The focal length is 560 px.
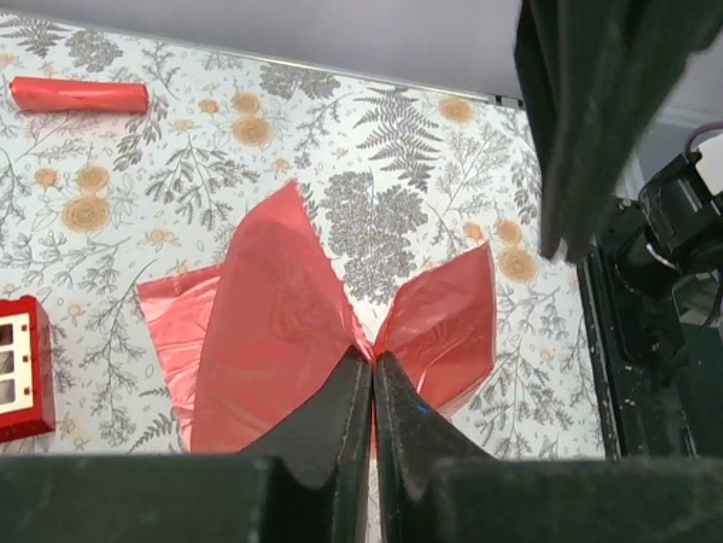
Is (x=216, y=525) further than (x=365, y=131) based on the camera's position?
No

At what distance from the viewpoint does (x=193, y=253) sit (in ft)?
1.629

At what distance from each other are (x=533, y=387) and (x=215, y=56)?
0.490 m

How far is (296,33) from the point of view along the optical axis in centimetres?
66.5

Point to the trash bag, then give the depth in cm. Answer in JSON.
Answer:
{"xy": [269, 324], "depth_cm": 14.8}

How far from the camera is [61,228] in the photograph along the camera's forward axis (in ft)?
1.603

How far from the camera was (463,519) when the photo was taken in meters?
0.031

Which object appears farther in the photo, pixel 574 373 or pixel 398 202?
pixel 398 202

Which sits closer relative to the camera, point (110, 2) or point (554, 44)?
point (554, 44)

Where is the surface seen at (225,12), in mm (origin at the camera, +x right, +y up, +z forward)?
(-156, 296, 650)

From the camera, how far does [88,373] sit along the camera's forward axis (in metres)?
0.426

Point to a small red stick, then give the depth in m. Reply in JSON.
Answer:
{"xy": [77, 94], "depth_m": 0.545}

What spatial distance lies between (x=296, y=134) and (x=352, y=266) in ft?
0.556

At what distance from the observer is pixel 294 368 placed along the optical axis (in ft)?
0.479

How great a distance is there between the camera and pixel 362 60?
69.0 cm

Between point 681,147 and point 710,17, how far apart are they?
67.2cm

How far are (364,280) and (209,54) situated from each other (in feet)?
1.079

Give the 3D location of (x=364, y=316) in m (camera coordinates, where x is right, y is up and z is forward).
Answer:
(0.003, -0.040, 0.492)

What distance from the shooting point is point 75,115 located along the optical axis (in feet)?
1.826
